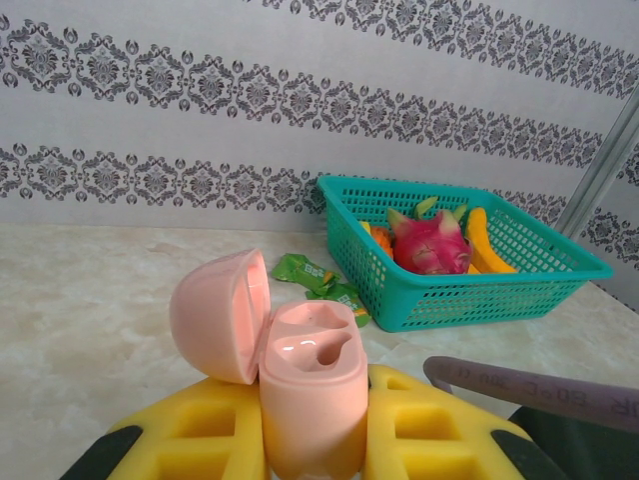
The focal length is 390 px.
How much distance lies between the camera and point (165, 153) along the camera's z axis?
51.1cm

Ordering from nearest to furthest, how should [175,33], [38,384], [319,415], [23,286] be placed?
[319,415] → [38,384] → [23,286] → [175,33]

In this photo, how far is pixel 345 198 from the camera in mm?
599

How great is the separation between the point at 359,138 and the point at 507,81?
26.1cm

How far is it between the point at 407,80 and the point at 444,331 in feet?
1.17

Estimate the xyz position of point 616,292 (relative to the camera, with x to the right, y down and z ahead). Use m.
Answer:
(0.592, 0.096, 0.756)

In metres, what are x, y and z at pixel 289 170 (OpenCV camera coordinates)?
(-0.035, -0.107, 0.580)

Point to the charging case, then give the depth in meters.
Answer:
(311,384), 0.065 meters

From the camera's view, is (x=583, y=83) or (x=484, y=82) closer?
(x=484, y=82)

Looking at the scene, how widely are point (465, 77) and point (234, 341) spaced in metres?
0.64

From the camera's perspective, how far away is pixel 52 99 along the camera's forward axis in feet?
1.45

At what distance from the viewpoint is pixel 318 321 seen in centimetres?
9.5

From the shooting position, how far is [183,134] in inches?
19.93

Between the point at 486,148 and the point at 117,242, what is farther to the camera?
the point at 486,148

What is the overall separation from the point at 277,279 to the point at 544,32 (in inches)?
21.70

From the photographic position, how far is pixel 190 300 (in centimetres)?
7.1

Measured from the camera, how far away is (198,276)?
7.5 cm

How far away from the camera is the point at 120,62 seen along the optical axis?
444 millimetres
